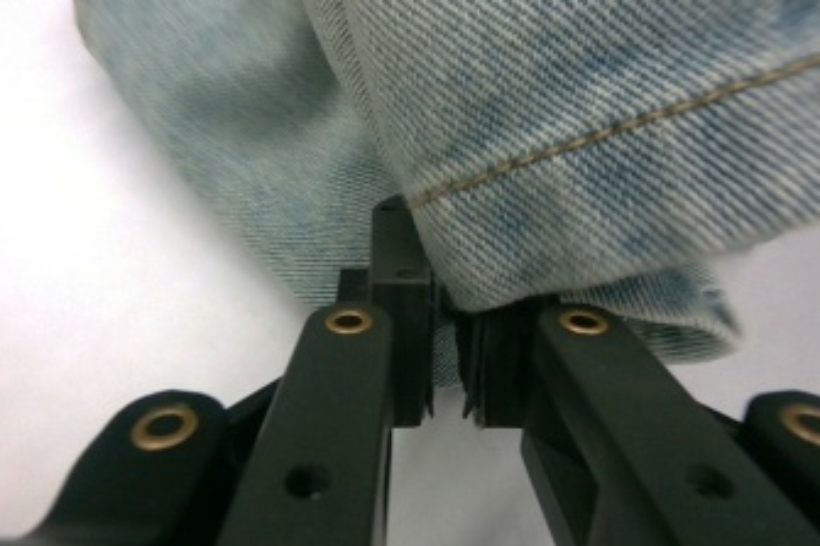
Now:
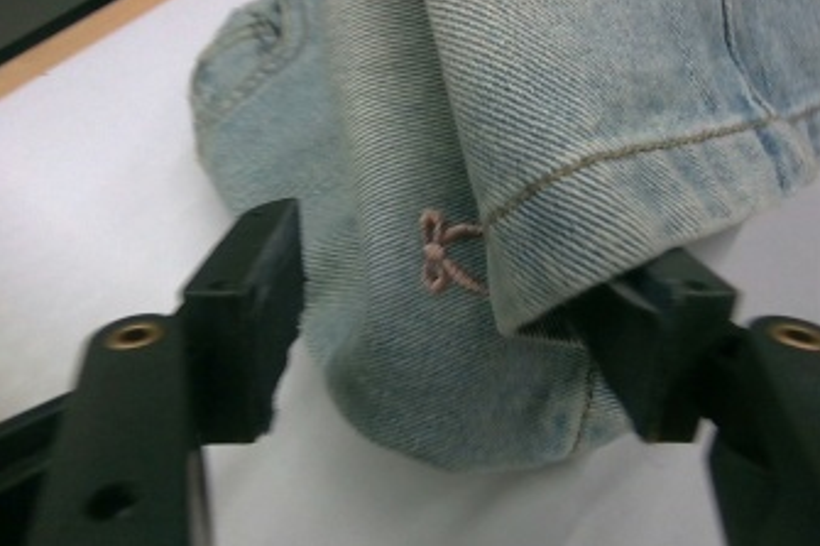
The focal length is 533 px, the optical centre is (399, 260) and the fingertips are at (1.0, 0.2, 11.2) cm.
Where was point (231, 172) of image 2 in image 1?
[130, 74]
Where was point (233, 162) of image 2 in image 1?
[129, 59]
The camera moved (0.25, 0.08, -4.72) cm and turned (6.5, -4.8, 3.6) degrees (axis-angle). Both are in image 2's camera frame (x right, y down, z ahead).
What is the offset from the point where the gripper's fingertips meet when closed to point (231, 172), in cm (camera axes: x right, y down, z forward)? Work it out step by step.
Match in image 1: (130, 74)
Lens distortion: small
Without the rotation = (130, 74) rotated by (-6.5, 4.8, -3.6) degrees = (182, 160)
Shift in x = 182 - 231 = -49 px
Pixels from centre = 182 - 399 = -217 px
Depth = (focal length * move right - pixels from centre * move ahead) / shift = (533 * 0.25 - (-217) * (-4.72)) / (-49) = (133.25 - 1024.24) / (-49) = -890.99 / (-49) = 18.2 cm
Right of the camera = (x - centre x) * depth / focal length = (231 - 399) * 18.2 / 533 = -5.7 cm
Down from the camera = (y - centre y) * depth / focal length = (172 - 260) * 18.2 / 533 = -3.0 cm
Offset = (right, down, depth) - fingertips = (-5.7, -3.0, 18.2) - (1.0, 0.2, 11.2) = (-6.7, -3.2, 7.0) cm
Would closing now pinch that exact spot? no
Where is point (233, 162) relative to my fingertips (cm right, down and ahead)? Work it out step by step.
Match in image 1: (129, 59)
Lens distortion: small
Without the rotation = (129, 59) rotated by (-6.5, 4.8, -3.6) degrees = (181, 146)
Shift in x = 181 - 233 = -52 px
Pixels from centre = 181 - 399 = -218 px
Depth = (focal length * move right - pixels from centre * move ahead) / shift = (533 * 0.25 - (-218) * (-4.72)) / (-52) = (133.25 - 1028.96) / (-52) = -895.71 / (-52) = 17.2 cm
Right of the camera = (x - centre x) * depth / focal length = (233 - 399) * 17.2 / 533 = -5.4 cm
Down from the camera = (y - centre y) * depth / focal length = (162 - 260) * 17.2 / 533 = -3.2 cm
Offset = (right, down, depth) - fingertips = (-5.4, -3.2, 17.2) - (1.0, 0.2, 11.2) = (-6.4, -3.4, 6.0) cm
Would closing now pinch that exact spot? no
